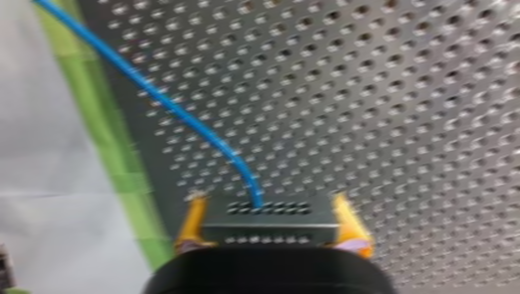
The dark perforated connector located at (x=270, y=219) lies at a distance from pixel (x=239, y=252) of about 3 cm.
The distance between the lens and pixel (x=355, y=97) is 30 cm.
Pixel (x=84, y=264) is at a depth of 50 cm.
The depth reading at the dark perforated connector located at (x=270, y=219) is 11 cm.
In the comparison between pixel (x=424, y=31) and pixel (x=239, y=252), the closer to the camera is pixel (x=239, y=252).
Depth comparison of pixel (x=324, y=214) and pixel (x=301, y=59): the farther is pixel (x=301, y=59).
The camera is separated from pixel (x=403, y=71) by 28 cm.
